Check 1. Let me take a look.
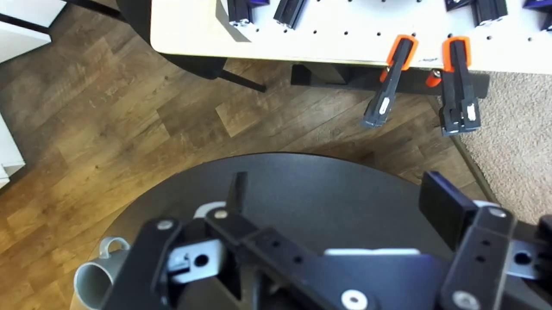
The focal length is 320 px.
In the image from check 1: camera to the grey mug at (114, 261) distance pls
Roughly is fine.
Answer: Approx. 0.6 meters.
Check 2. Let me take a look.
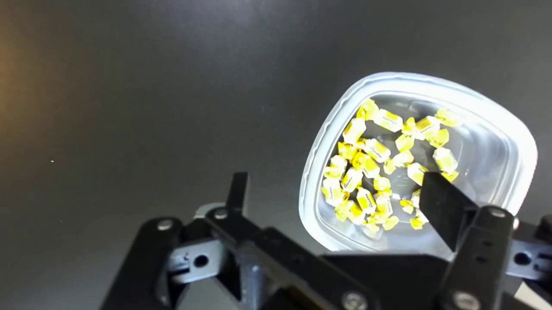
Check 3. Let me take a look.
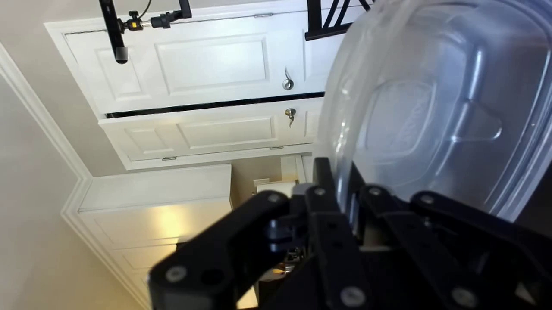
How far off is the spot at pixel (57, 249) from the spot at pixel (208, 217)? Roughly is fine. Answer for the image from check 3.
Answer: Approx. 0.8 meters.
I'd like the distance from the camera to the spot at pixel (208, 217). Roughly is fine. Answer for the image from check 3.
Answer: Approx. 2.0 meters.
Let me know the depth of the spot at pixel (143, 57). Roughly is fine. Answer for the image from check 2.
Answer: Approx. 0.3 meters.
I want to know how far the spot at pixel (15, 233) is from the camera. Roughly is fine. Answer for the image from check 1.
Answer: Approx. 1.9 meters.
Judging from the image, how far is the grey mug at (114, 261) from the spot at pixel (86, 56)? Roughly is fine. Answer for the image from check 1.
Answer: Approx. 1.4 meters.
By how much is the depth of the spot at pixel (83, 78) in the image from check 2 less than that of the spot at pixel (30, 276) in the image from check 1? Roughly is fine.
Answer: 1.6 meters.
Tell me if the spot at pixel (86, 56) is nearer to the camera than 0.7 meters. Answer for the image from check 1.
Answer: No.
